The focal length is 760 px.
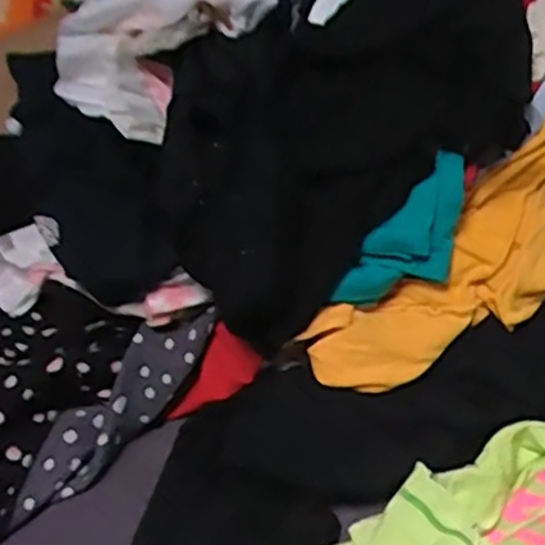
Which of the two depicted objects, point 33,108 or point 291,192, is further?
point 33,108

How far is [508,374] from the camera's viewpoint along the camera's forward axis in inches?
27.19

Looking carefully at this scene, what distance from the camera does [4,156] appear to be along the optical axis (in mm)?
958

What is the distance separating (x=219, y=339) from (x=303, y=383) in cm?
9.5

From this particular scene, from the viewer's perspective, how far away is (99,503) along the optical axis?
66.9 cm

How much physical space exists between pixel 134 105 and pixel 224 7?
12.3 cm

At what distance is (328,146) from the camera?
2.140 feet

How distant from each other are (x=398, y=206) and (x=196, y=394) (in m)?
0.259

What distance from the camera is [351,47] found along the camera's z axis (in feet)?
2.168

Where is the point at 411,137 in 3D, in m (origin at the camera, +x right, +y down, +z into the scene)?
(0.118, -0.115, 0.649)

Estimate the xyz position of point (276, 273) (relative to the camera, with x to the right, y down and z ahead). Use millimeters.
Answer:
(4, 1, 638)

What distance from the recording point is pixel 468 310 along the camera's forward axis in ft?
2.275

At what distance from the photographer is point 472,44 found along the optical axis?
2.113ft

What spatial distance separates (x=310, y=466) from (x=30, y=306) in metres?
0.323

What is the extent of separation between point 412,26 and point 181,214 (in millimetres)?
255

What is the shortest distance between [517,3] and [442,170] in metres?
0.177

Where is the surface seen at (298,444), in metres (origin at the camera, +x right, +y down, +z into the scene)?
(0.023, 0.154, 0.678)

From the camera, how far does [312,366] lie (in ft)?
2.235

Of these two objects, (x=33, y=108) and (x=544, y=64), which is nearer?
(x=544, y=64)

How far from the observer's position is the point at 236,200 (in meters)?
0.651

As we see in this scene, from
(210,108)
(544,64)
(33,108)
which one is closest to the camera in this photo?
(210,108)

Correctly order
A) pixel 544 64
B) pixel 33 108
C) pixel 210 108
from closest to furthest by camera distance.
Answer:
1. pixel 210 108
2. pixel 544 64
3. pixel 33 108
